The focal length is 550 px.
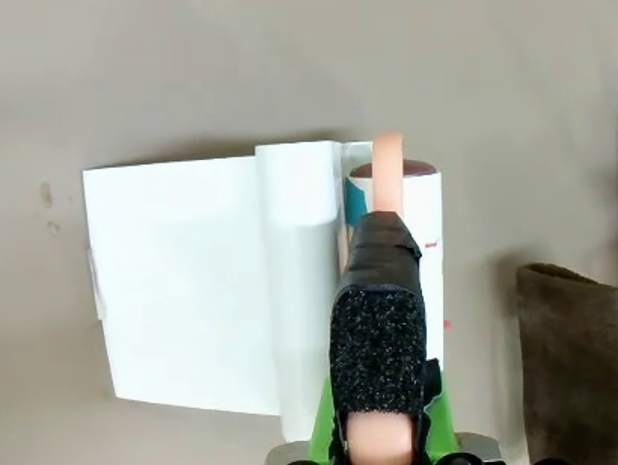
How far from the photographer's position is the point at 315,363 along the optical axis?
7.19 inches

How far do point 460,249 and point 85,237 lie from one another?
21.9cm

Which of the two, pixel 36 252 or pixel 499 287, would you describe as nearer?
pixel 36 252

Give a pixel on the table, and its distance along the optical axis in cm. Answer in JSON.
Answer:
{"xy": [156, 12], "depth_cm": 22.8}

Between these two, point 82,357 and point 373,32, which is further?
point 373,32

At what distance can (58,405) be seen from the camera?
222 millimetres

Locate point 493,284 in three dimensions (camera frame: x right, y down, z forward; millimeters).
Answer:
(122, 35, 348)

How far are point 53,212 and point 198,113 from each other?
0.08 meters

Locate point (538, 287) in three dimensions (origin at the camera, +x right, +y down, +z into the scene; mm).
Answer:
(151, 36, 337)

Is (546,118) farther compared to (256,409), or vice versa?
(546,118)

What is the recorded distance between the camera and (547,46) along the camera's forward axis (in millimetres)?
359

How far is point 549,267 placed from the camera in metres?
0.35

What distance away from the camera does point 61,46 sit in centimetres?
21.0

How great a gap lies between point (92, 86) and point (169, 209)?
0.07 meters

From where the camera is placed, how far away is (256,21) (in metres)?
0.25

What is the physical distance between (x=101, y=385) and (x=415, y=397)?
0.584 feet

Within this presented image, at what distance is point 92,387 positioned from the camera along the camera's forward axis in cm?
22.9

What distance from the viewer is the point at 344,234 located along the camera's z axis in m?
0.18

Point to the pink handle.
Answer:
[388, 153]
